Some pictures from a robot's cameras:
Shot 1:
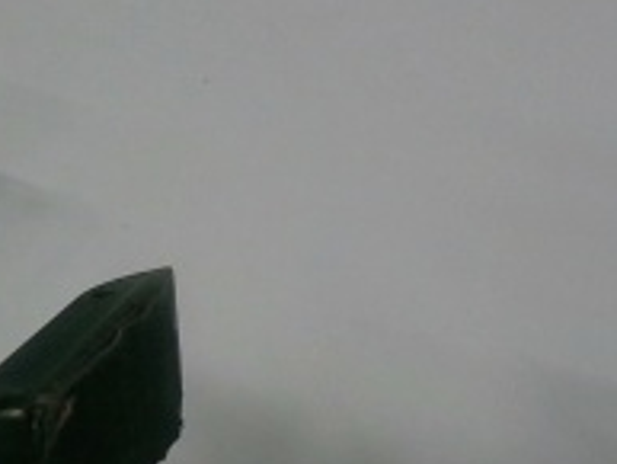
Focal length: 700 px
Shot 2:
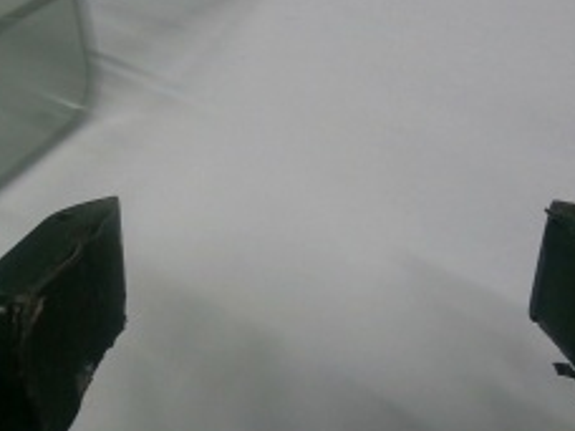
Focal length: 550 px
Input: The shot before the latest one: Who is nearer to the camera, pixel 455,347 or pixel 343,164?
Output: pixel 455,347
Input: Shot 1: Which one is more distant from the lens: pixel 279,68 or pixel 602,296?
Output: pixel 279,68
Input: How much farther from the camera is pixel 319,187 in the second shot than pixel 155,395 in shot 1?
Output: 8 centimetres
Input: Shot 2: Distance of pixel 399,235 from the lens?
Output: 16 centimetres
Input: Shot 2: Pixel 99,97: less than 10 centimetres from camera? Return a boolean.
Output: false
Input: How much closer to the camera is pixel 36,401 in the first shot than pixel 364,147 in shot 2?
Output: 12 centimetres
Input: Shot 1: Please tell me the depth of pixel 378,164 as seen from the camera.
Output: 20 centimetres
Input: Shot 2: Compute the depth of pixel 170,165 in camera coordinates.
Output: 17 centimetres
